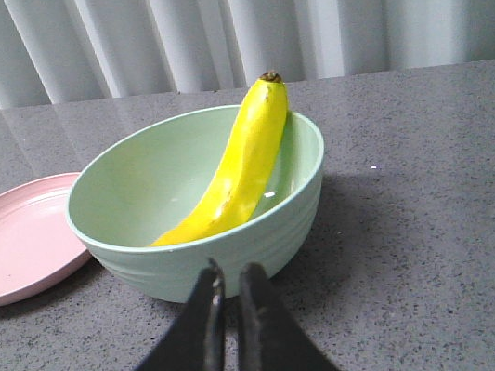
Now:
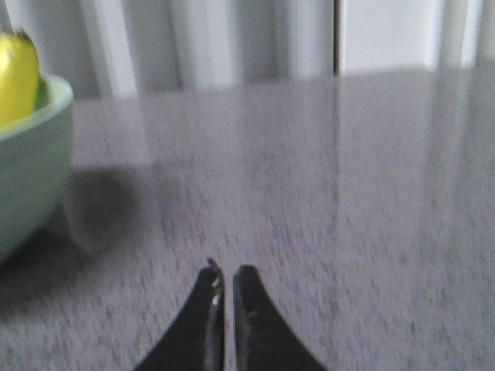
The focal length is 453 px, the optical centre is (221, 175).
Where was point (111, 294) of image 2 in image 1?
[358, 323]
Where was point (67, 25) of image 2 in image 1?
[281, 11]
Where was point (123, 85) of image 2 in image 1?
[330, 61]
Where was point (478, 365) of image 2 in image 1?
out of view
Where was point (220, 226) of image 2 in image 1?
[455, 263]
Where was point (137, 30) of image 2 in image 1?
[350, 12]
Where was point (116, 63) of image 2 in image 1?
[326, 46]
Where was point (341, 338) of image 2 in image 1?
out of view
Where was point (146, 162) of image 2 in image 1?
[366, 169]
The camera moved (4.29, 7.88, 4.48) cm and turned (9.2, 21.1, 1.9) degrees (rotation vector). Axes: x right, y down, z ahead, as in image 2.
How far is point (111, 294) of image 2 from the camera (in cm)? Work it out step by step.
Match in image 1: (358, 323)
Lens distortion: small
Without the rotation = (358, 323) rotated by (-9.2, -21.1, -1.9) degrees = (196, 398)
Shift in y = 398 − 294 = 104 px
Pixels from centre = 398 − 175 = 223 px
Depth = (focal length × move down − pixels from centre × move ahead) ÷ shift = (453 × 7.88 − 223 × 4.48) ÷ 104 = (3569.64 − 999.04) ÷ 104 = 2570.6 ÷ 104 = 24.7 cm
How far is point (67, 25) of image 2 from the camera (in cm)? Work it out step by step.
Match in image 1: (281, 11)
Lens distortion: small
Without the rotation = (281, 11) rotated by (-9.2, -21.1, -1.9) degrees = (108, 88)
Shift in y = 88 − 25 = 63 px
Pixels from centre = 88 − 175 = -87 px
Depth = (focal length × move down − pixels from centre × move ahead) ÷ shift = (453 × 7.88 − (-87) × 4.48) ÷ 63 = (3569.64 − (-389.76)) ÷ 63 = 3959.4 ÷ 63 = 62.8 cm
